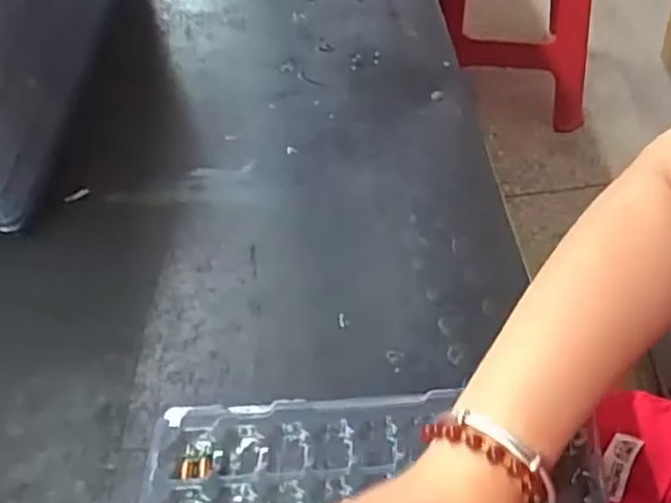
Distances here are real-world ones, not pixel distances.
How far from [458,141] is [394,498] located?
0.295 meters

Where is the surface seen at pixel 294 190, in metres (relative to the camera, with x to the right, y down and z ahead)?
(-0.024, -0.042, 0.504)

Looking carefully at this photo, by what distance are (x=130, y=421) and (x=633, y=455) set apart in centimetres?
33.9

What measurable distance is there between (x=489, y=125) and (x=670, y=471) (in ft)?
3.840

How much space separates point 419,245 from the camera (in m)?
0.449

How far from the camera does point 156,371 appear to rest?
1.411ft

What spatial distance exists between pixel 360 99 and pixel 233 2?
18.5 cm

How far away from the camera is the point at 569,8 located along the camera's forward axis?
1.293m

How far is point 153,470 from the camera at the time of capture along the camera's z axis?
37.3cm

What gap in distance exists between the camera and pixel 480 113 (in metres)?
1.506

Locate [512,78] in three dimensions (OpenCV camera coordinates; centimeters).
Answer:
(40.0, -38.5, 148.7)

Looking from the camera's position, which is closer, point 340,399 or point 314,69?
point 340,399

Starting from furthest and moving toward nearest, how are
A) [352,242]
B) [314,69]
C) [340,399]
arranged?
[314,69] > [352,242] > [340,399]

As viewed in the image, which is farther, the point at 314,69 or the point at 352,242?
the point at 314,69

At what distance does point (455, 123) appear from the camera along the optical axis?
0.515 metres

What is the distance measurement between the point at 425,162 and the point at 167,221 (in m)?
0.182

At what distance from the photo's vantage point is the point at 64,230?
20.09 inches

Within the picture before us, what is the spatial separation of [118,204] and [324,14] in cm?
25.5

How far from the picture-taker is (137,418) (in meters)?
0.412

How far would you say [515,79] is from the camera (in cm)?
148.0

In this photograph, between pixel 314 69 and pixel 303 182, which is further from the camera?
pixel 314 69

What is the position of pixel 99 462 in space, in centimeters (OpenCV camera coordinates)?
(-12.2, 11.6, 39.7)

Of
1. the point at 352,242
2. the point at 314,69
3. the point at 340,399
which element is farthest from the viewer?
the point at 314,69
